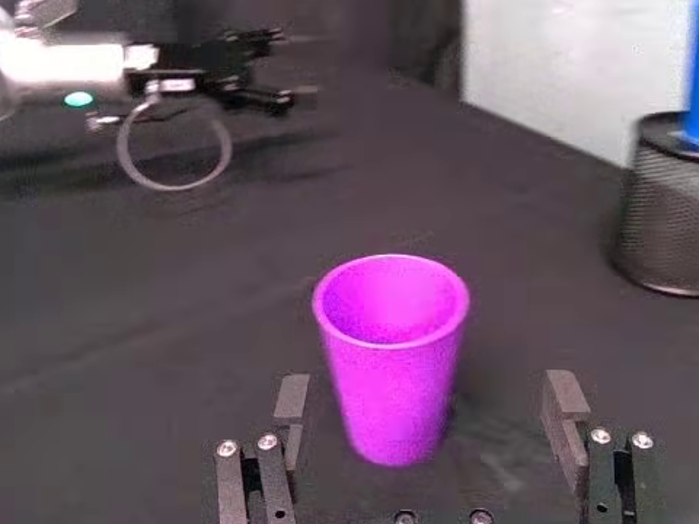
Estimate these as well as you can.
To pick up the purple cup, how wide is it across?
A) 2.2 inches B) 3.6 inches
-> A) 2.2 inches
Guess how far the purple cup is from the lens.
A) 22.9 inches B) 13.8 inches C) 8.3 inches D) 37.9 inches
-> C) 8.3 inches
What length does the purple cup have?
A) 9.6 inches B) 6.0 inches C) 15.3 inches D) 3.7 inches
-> D) 3.7 inches
